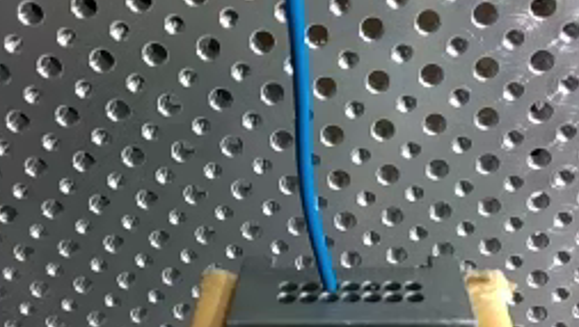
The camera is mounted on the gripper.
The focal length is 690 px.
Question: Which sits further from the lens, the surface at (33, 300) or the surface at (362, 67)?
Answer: surface at (33, 300)

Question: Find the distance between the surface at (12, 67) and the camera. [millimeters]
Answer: 266

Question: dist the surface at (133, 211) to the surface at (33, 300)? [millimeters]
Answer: 71

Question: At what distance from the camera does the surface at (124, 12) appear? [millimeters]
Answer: 253

